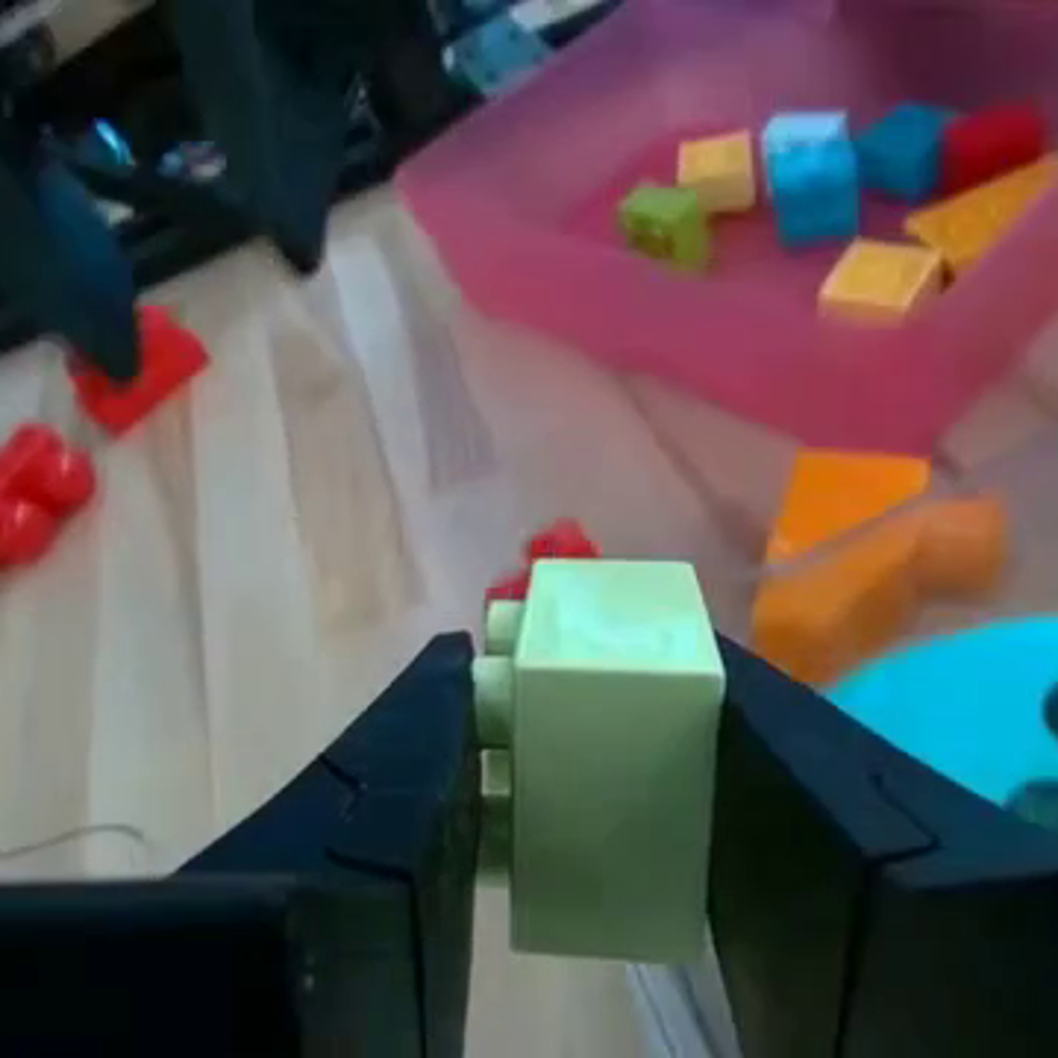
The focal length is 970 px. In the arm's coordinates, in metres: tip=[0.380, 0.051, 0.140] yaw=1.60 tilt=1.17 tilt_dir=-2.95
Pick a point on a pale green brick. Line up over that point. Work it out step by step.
Pale green brick: at (609, 747)
Going straight down, the gripper lands at: (598, 688)
Offset right in the picture ~ 0.004 m
Offset up in the picture ~ -0.015 m
Picture right, in the arm's axes = (cos(yaw), sin(yaw)) = (cos(1.60), sin(1.60)) = (-0.029, 1.000)
Picture up, in the arm's axes = (-sin(yaw), cos(yaw)) = (-1.000, -0.029)
Move = offset right * picture right + offset up * picture up = 0.004 * (-0.029, 1.000) + (-0.015) * (-1.000, -0.029) = (0.015, 0.004) m
Target = tip + move = (0.380, 0.051) + (0.015, 0.004) = (0.395, 0.055) m
Length of the move = sqrt(0.015**2 + 0.004**2) = 0.016 m
Lined up before moving (within 0.02 m)? 0.016 < 0.02, so yes
